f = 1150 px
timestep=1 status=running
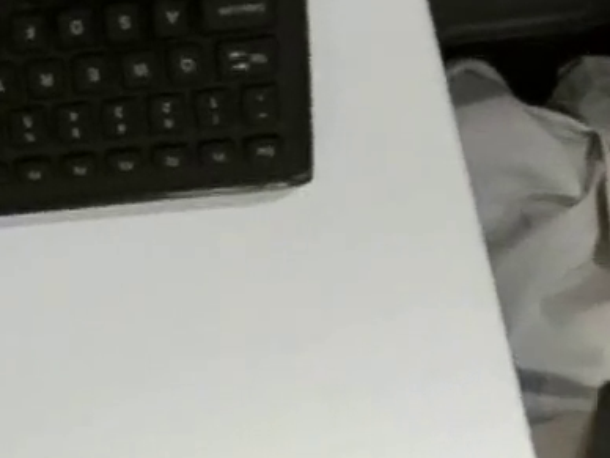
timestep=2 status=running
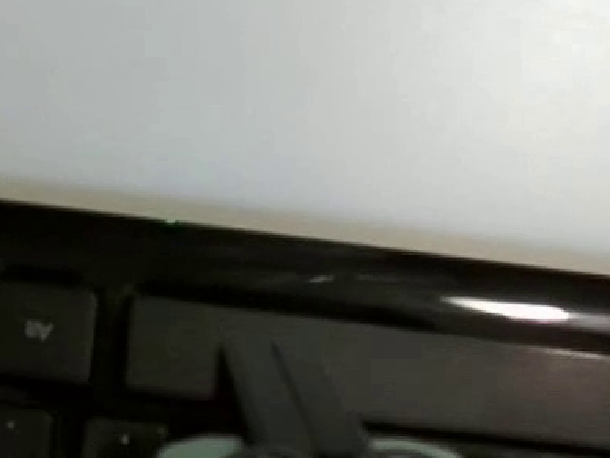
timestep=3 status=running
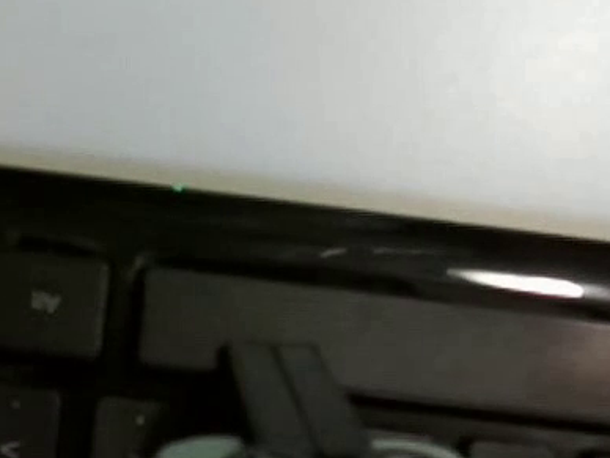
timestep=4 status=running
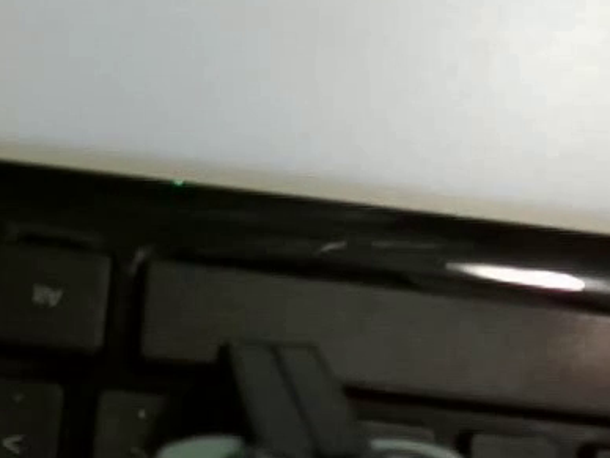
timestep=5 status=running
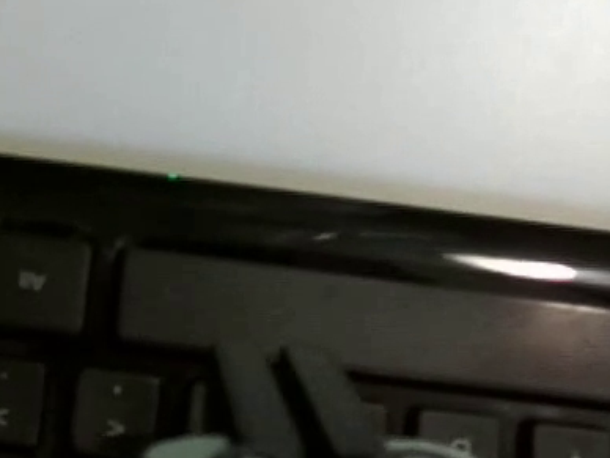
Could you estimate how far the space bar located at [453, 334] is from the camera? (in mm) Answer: 203 millimeters.
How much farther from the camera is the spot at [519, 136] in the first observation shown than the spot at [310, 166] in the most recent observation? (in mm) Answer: 481 millimeters.
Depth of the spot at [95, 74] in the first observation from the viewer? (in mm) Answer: 461 millimeters.
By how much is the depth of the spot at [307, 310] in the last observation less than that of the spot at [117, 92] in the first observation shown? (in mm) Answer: 270 millimeters.
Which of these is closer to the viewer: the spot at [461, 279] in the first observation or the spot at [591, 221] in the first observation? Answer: The spot at [461, 279] in the first observation.
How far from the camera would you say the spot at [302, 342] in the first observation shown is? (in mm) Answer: 537 millimeters.
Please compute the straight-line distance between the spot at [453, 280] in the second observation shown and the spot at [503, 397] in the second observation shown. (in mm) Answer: 22 millimeters.
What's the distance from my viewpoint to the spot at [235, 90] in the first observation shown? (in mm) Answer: 475 millimeters.
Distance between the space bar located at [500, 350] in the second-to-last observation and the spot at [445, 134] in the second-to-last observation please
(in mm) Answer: 46 millimeters.
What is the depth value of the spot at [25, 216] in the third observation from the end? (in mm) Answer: 180 millimeters.
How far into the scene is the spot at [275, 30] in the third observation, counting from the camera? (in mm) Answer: 215 millimeters.
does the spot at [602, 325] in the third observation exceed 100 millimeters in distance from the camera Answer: Yes.
